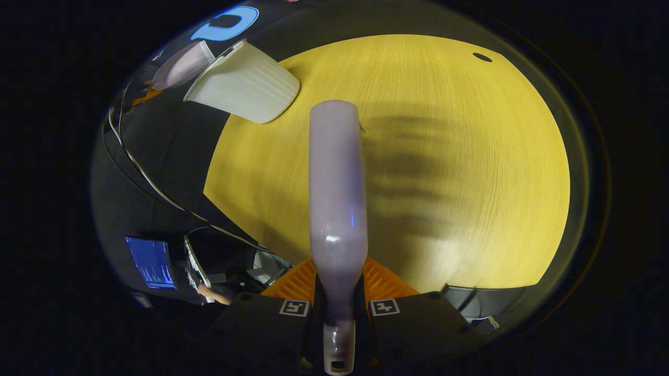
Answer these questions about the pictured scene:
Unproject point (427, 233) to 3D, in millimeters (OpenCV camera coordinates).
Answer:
(114, 58, 179)

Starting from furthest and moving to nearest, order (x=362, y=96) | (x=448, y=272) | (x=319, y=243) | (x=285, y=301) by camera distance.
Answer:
(x=362, y=96)
(x=448, y=272)
(x=319, y=243)
(x=285, y=301)

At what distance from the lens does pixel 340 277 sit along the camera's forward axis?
92 mm

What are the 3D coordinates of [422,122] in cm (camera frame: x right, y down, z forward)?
(11.9, -10.9, 18.9)

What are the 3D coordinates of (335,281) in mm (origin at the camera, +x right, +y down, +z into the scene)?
(0, 65, 93)

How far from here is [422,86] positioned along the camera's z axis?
0.612 feet

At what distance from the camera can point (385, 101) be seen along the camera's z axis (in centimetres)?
21.5

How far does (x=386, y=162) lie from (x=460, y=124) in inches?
5.11

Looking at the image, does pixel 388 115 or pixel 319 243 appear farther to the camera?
pixel 388 115

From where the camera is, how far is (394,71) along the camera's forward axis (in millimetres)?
207

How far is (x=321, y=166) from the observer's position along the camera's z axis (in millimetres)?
100

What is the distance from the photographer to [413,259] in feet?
0.60

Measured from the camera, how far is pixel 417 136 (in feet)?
0.63

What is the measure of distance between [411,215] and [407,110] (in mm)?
169

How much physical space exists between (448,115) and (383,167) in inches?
5.26

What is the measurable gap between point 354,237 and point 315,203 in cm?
3.2

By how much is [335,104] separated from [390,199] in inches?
5.81

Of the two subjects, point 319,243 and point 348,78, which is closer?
point 319,243

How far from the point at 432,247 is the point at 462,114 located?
21.4 cm

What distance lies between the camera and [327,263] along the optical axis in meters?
0.09

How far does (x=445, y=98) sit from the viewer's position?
170 millimetres

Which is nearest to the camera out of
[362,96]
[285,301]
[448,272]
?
[285,301]

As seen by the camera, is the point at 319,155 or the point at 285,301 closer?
the point at 285,301
